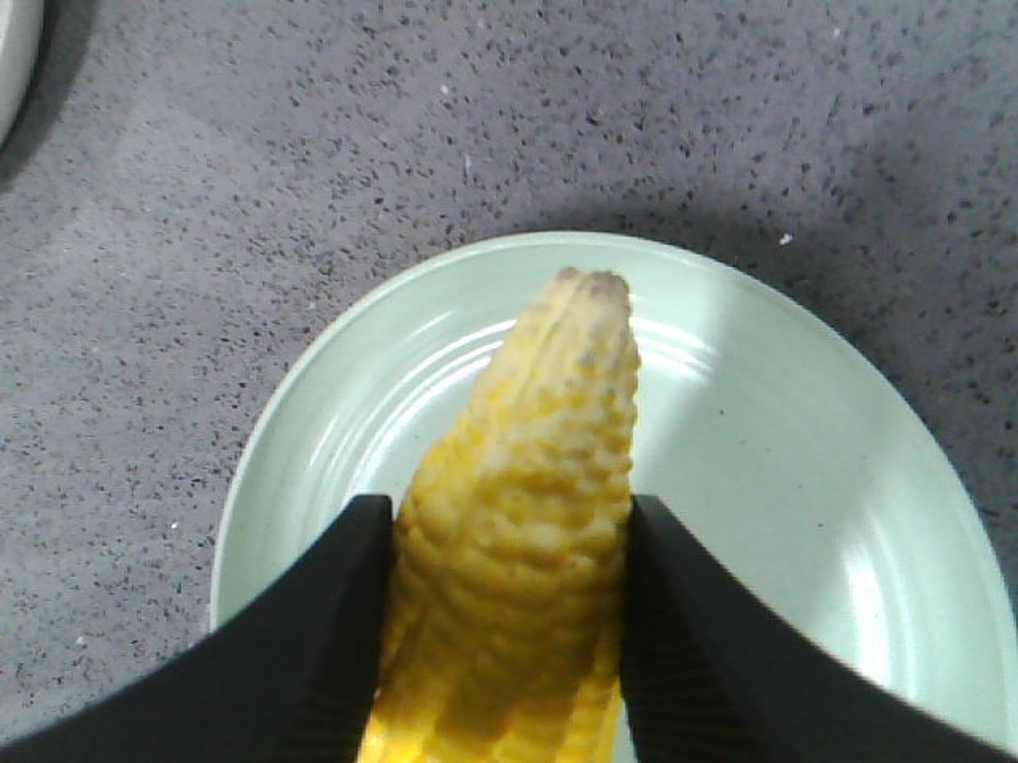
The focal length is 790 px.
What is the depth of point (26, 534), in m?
0.313
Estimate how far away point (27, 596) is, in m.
0.309
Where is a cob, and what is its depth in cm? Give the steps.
Position in the image: (503, 615)
Edge pixels: (400, 512), (624, 524)
Size in the image = √((624 − 400)² + (524 − 512)²) = 224 px
Actual size ≈ 3.1 cm
Depth = focal length × actual size / size in the image = 790 × 3.1 / 224 = 10.9 cm
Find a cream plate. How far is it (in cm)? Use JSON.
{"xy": [786, 452], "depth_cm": 19.4}
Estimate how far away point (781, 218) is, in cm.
21.1
